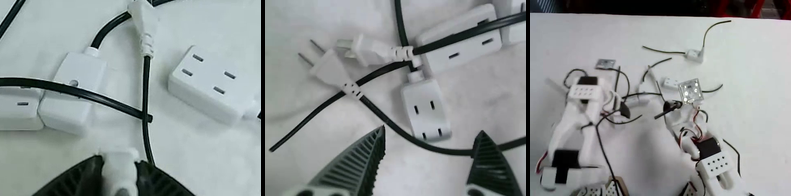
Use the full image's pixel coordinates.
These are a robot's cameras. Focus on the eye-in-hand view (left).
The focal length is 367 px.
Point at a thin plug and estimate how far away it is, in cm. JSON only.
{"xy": [144, 15], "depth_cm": 24.6}
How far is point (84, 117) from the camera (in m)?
0.212
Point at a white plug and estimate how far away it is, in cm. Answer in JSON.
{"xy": [117, 193], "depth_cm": 12.2}
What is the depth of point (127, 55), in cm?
25.2
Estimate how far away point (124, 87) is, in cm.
24.2
